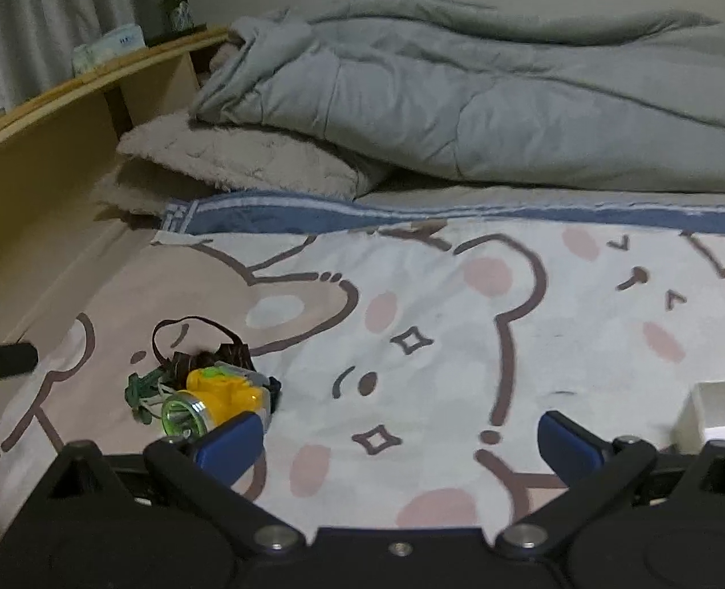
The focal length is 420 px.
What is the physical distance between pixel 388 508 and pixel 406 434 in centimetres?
5.9

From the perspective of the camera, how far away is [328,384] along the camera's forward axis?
1.134 feet

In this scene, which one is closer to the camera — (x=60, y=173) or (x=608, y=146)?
(x=608, y=146)

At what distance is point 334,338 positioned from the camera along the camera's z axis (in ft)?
1.26

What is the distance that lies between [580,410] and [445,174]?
42.3 centimetres

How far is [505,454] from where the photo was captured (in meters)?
0.25

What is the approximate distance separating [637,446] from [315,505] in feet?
0.76

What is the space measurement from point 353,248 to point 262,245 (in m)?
0.12

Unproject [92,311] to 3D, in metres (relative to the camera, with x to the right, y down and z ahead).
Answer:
(-0.331, 0.017, 0.442)

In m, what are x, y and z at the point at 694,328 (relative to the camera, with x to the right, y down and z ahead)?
(0.284, 0.027, 0.283)

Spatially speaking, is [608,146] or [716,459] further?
[608,146]

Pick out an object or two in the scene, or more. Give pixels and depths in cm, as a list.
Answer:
- yellow headlamp (218,399): 30.4 cm

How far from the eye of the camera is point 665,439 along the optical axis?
22.1cm

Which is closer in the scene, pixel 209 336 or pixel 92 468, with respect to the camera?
pixel 92 468

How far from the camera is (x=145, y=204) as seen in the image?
2.140 ft

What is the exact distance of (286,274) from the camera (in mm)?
473

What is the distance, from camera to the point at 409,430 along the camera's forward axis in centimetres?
29.1

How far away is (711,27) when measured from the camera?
55.1cm
